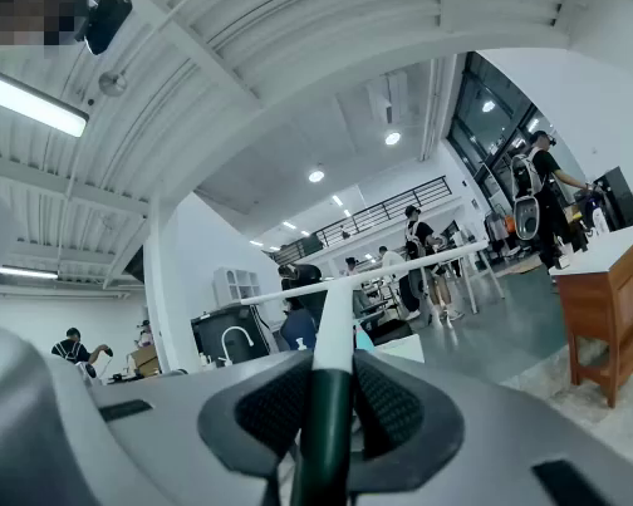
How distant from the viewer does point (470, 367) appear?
37.37 inches

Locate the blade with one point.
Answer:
(377, 276)

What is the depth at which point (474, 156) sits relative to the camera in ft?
12.31

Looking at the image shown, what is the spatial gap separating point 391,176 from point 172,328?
685.5 centimetres

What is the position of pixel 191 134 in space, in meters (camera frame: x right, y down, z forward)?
(-1.196, -1.107, 1.486)

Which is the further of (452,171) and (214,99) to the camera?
(452,171)

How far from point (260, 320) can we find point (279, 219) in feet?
17.44

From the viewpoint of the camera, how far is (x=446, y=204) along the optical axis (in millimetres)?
5150

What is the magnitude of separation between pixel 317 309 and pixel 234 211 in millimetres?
5956

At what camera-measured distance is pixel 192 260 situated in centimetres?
280.3

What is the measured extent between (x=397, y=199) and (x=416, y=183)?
33.95 inches

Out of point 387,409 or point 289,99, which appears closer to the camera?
point 387,409

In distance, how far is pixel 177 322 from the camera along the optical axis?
1515 millimetres

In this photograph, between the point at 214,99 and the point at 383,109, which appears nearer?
the point at 214,99

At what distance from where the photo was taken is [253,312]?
1889 mm

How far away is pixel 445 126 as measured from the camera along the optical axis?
3982mm

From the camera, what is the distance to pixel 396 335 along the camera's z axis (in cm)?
102.4

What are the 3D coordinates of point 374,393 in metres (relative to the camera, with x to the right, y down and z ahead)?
(0.026, 0.066, 0.073)
